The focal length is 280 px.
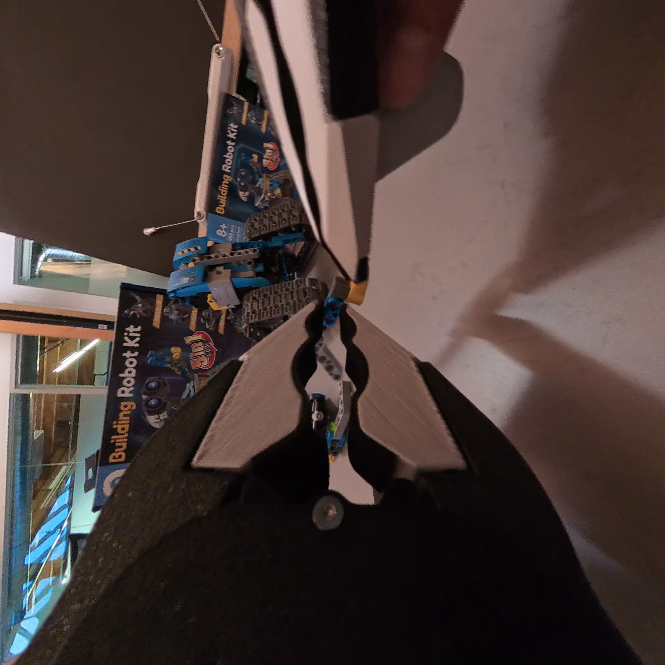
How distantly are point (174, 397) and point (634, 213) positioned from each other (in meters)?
0.502

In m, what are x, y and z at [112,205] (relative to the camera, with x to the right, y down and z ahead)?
(-0.315, -0.182, 0.400)

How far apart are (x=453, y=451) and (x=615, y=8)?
176 millimetres

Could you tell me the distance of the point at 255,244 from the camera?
317 mm

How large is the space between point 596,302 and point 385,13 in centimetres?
11.3

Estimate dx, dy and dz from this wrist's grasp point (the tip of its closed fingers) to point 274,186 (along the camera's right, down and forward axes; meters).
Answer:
(-0.084, -0.197, 0.251)

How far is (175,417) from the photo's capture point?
0.075 m

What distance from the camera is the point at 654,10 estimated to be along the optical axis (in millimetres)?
97

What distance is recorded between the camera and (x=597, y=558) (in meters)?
0.094

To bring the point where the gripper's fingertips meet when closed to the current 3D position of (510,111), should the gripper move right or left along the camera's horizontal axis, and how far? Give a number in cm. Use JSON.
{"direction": "right", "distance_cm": 9.0}

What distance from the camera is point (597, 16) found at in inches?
4.39

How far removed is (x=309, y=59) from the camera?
71 mm

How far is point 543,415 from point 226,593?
0.124m

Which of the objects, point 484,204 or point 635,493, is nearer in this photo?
point 635,493

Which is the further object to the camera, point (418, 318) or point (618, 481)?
point (418, 318)

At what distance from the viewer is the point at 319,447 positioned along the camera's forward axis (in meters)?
0.241

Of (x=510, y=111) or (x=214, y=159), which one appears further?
(x=214, y=159)

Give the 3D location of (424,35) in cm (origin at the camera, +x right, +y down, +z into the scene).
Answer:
(2.4, -7.8, 7.3)

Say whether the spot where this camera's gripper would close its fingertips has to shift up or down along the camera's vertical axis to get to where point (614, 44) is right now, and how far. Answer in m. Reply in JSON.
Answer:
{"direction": "up", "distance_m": 0.095}

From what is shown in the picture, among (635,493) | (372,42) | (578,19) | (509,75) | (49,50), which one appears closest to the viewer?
(372,42)

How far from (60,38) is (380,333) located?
551mm

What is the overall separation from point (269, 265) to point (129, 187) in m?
0.267

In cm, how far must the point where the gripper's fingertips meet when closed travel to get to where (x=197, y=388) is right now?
37.9

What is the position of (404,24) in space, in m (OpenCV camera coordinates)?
(0.018, -0.079, 0.072)

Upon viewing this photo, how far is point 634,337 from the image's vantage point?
0.093m

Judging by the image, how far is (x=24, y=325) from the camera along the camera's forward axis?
79.62 inches

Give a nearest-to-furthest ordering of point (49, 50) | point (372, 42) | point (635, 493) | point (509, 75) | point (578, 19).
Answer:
point (372, 42), point (635, 493), point (578, 19), point (509, 75), point (49, 50)
